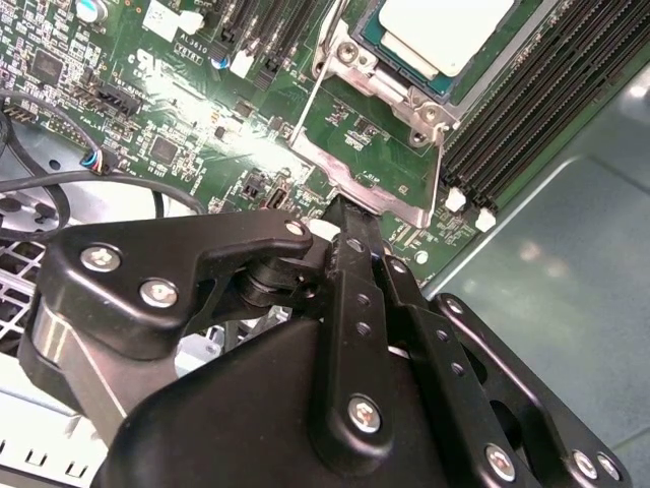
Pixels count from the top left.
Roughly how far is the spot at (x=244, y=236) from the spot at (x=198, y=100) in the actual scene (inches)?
4.5in

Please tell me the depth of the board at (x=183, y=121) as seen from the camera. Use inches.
7.5in

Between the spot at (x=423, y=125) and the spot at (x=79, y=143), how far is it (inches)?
6.5in

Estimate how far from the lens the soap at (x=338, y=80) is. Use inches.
soap not found

